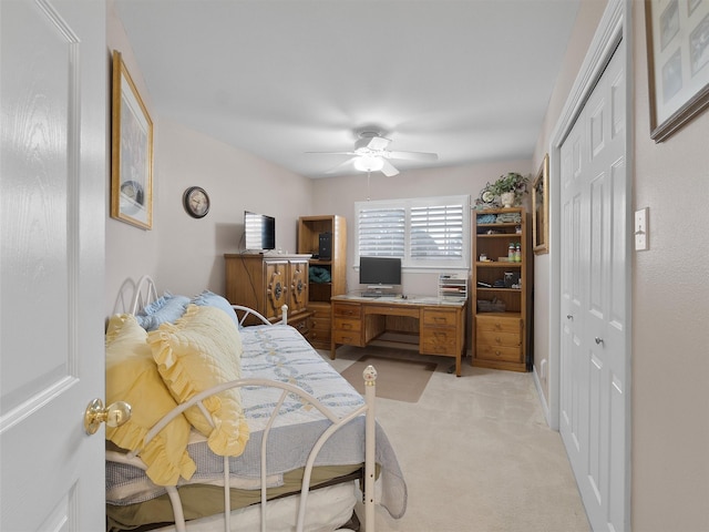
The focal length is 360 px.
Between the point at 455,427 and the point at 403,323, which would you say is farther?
the point at 403,323

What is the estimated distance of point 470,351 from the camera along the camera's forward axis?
4.63 meters

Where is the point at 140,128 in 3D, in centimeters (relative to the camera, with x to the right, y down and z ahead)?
(-134, -86, 224)

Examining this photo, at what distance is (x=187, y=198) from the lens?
330 cm

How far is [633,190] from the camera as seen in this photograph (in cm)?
115

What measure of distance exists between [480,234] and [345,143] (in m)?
1.93

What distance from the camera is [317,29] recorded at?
191 centimetres

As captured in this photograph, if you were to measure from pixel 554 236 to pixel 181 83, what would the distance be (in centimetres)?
288

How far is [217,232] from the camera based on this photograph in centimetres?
371

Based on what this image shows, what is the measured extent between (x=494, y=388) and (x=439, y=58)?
9.52ft

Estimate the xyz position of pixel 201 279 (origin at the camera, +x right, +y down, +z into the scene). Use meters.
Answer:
(-1.50, 0.14, 3.49)

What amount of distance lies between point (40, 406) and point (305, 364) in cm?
162

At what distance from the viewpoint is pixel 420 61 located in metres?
2.21

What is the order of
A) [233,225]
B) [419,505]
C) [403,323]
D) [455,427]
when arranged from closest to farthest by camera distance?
[419,505]
[455,427]
[233,225]
[403,323]

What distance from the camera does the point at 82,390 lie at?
2.33ft

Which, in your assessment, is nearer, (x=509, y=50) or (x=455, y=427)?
(x=509, y=50)

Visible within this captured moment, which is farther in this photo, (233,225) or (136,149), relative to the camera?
(233,225)

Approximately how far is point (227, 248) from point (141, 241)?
1.39 metres

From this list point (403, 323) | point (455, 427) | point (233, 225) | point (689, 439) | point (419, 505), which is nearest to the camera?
point (689, 439)

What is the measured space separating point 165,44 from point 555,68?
238 cm

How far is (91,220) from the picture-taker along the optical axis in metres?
0.74

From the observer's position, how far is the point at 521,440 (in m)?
2.49

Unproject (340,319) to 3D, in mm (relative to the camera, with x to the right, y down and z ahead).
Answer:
(-172, 668, 4449)
